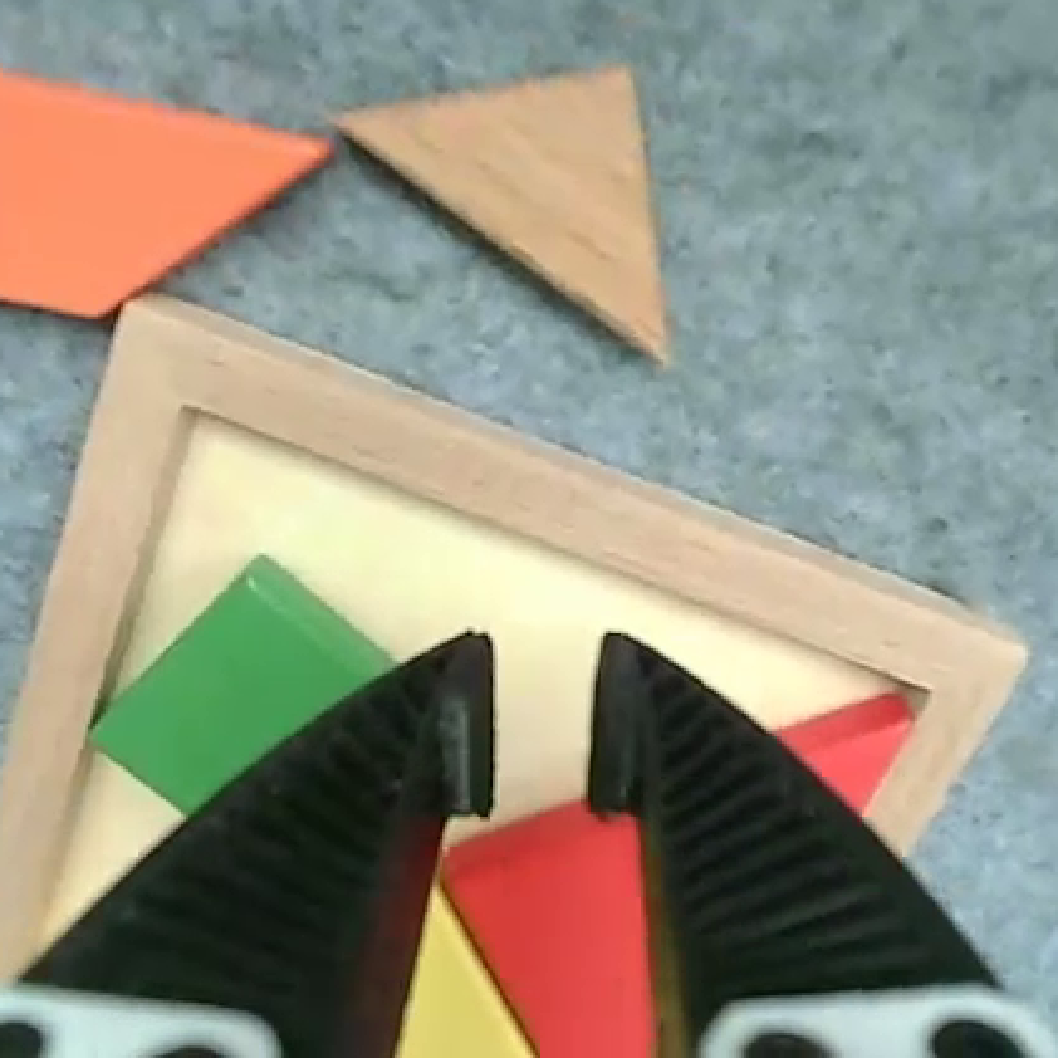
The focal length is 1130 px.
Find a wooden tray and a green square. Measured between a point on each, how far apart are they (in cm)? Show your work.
Wooden tray: at (566, 501), depth: about 14.3 cm
Green square: at (242, 684), depth: about 14.7 cm
Offset in the image plane: about 4.8 cm
Depth offset = 14.7 - 14.3 = 0.4 cm
Distance = sqrt(offset in the image plane^2 + depth offset^2) = sqrt(4.8^2 + 0.4^2) = 4.8 cm
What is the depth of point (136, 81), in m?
0.134
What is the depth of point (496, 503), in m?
0.143
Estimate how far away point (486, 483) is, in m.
0.142
